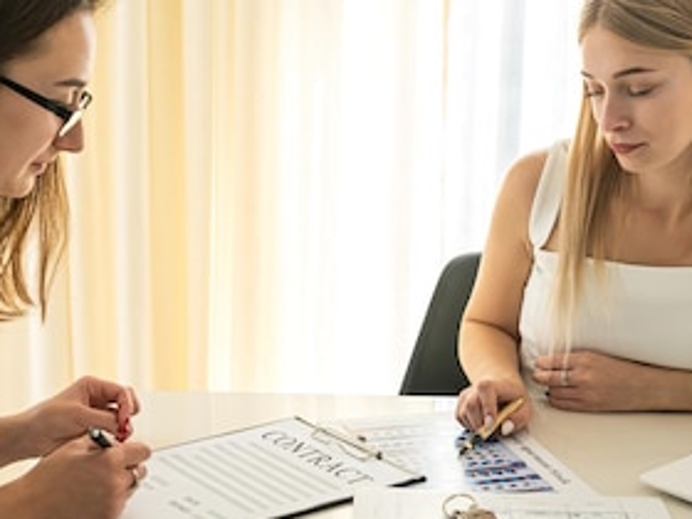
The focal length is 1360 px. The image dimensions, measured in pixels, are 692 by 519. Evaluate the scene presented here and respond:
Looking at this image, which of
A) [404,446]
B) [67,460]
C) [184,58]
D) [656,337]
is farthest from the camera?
[184,58]

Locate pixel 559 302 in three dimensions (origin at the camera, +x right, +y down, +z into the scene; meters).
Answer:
(0.32, 0.06, 2.00)

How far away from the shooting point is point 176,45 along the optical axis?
114 inches

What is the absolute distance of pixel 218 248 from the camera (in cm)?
295

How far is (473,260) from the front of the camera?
2.23 metres

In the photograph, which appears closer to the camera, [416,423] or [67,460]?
[67,460]

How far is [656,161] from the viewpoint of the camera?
1976 mm

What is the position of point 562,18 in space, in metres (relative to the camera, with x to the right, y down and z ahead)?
(0.44, -0.49, 2.75)

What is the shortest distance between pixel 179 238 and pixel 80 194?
226 mm

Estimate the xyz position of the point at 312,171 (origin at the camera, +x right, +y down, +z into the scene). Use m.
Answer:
(-0.07, -0.18, 2.87)

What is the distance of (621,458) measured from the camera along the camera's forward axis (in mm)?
1628

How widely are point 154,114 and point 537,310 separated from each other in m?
1.16

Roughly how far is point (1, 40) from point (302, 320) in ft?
5.20

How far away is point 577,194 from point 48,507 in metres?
1.00

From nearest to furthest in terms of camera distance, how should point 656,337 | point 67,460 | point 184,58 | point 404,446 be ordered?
point 67,460 → point 404,446 → point 656,337 → point 184,58

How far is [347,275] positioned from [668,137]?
1078 millimetres

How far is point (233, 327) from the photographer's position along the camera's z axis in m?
2.95

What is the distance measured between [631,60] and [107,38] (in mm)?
1265

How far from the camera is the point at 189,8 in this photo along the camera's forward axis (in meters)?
2.78

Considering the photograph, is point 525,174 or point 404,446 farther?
point 525,174

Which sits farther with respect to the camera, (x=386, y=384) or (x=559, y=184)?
(x=386, y=384)

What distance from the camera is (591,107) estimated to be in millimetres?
2046

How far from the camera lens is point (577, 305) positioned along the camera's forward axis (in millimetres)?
2000
